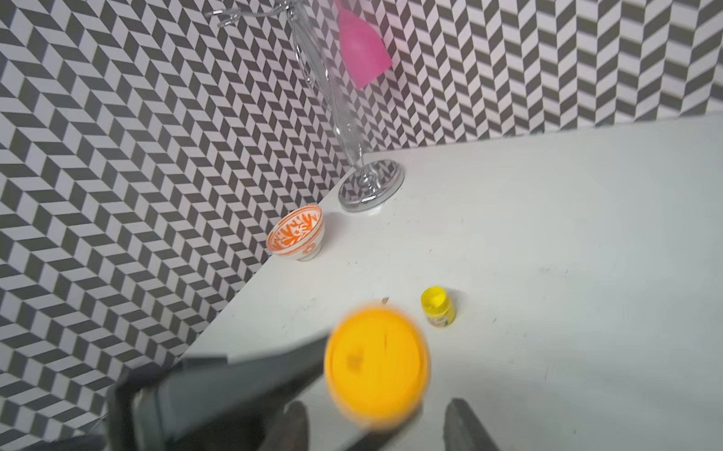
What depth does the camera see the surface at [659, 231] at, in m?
Approx. 0.32 m.

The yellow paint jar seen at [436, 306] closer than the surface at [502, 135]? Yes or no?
Yes.

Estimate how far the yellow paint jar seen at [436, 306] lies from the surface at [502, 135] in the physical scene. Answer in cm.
Approx. 41 cm.

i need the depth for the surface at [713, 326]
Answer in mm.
Approx. 241 mm.

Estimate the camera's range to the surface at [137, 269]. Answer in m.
Approx. 0.51 m.

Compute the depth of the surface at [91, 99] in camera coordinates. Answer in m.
Approx. 0.46 m.

